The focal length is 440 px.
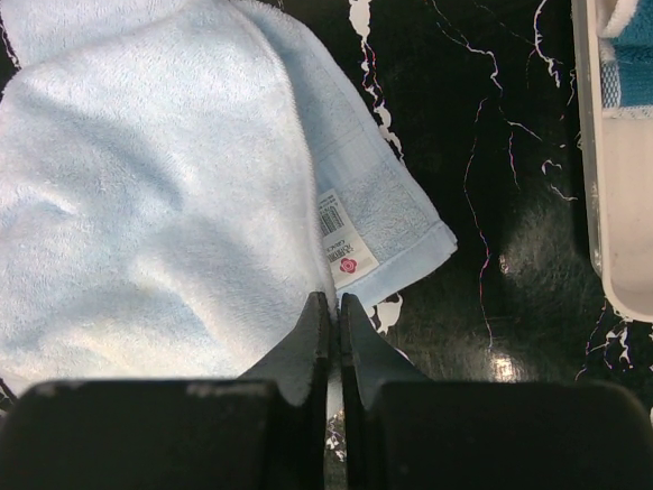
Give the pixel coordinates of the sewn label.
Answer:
(348, 253)

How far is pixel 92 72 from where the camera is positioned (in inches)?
8.27

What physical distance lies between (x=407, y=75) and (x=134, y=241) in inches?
6.06

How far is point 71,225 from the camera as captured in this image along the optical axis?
0.21 metres

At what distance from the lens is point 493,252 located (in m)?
0.22

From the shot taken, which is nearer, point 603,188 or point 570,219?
point 603,188

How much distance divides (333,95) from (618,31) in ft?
0.41

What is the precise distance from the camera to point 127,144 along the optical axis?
212mm

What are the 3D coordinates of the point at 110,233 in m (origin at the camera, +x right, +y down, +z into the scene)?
(-0.100, -0.005, 0.206)

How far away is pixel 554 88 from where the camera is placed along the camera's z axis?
0.20 meters

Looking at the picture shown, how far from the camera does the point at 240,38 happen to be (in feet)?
0.64

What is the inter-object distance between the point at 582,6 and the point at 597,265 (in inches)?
3.84

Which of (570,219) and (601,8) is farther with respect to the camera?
(570,219)

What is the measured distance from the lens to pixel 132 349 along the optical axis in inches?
7.62

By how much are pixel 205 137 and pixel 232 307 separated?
0.08 meters

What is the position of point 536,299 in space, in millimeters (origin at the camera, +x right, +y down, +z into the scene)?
(104, 27, 213)

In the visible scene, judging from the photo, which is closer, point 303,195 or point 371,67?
point 303,195

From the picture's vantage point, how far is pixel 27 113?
21.7 centimetres
